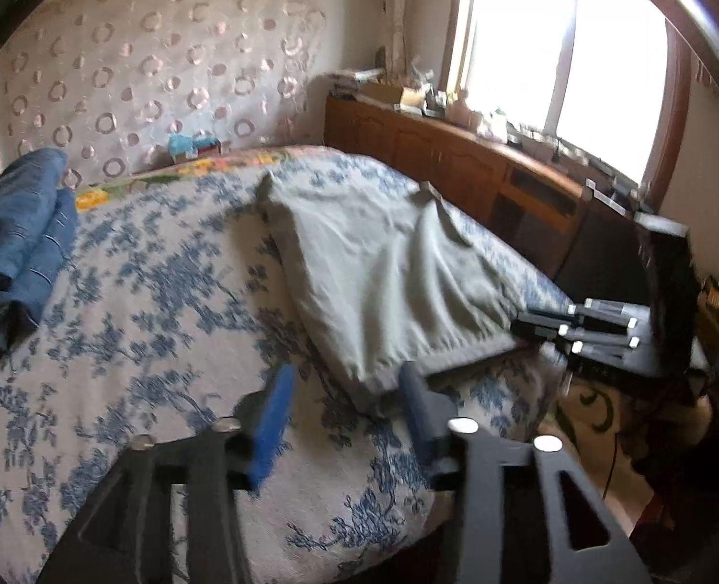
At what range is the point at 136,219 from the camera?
284 mm

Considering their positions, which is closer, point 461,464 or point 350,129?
point 461,464

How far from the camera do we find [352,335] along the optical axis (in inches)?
7.82

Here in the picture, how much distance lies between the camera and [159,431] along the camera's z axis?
129 millimetres

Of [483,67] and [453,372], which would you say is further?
[483,67]

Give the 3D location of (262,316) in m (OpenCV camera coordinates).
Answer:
(-0.071, 0.018, 0.210)

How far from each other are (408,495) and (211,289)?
20.6 centimetres

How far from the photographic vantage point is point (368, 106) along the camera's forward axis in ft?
5.38

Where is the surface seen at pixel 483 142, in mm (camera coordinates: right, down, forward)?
(611, -728, 1231)

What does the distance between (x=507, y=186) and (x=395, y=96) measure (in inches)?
35.34

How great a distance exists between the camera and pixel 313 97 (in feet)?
6.01

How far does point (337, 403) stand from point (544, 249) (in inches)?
58.29

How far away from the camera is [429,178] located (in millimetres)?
1517

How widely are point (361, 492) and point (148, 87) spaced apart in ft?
6.94

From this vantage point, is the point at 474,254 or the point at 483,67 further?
the point at 483,67

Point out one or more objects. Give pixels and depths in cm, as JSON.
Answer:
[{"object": "wooden cabinet", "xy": [448, 158], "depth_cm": 137.3}, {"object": "blue-flowered bed cover", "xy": [136, 335], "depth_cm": 17.3}]

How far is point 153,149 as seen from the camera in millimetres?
1417

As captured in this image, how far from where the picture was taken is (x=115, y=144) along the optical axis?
3.977ft
